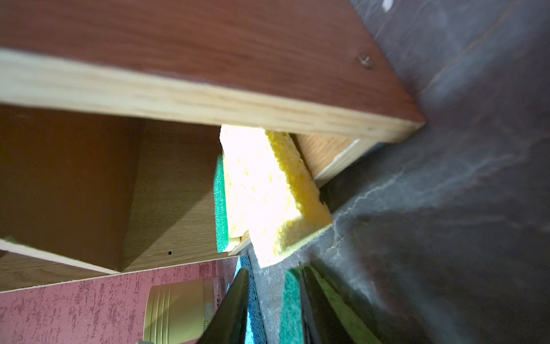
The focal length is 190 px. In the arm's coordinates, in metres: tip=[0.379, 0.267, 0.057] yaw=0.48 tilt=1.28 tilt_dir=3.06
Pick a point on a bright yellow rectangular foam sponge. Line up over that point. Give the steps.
Bright yellow rectangular foam sponge: pixel (285, 216)
Going straight down, the gripper lands at: (339, 265)
Gap right in the image ≈ 0.006 m (as if seen from straight overhead; perspective puts the point's pixel left of the landing spot)
Gap up in the image ≈ 0.029 m
Image right, in the arm's axes = (cos(yaw), sin(yaw)) = (cos(0.48), sin(0.48)) = (0.887, 0.462)
Image up, in the arm's axes = (-sin(yaw), cos(yaw)) = (-0.462, 0.887)
Move = gap right * image right + gap up * image up = 0.006 * (0.887, 0.462) + 0.029 * (-0.462, 0.887) = (-0.008, 0.028) m
Goal = tip + move = (0.379, 0.267) + (-0.008, 0.028) = (0.371, 0.295) m
Length of the move = sqrt((-0.008)^2 + 0.028^2) = 0.029 m
Already lined up (within 0.02 m)? 0.029 >= 0.02, so no
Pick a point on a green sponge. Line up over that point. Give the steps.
Green sponge: pixel (346, 316)
Going straight down, the gripper lands at: (339, 265)
Gap right in the image ≈ 0.013 m
Gap up in the image ≈ -0.017 m
Image right, in the arm's axes = (cos(yaw), sin(yaw)) = (cos(0.48), sin(0.48)) = (0.887, 0.462)
Image up, in the arm's axes = (-sin(yaw), cos(yaw)) = (-0.462, 0.887)
Move = gap right * image right + gap up * image up = 0.013 * (0.887, 0.462) + (-0.017) * (-0.462, 0.887) = (0.019, -0.009) m
Goal = tip + move = (0.379, 0.267) + (0.019, -0.009) = (0.398, 0.258) m
Length of the move = sqrt(0.019^2 + (-0.009)^2) = 0.021 m
Already lined up (within 0.02 m)? 0.021 >= 0.02, so no
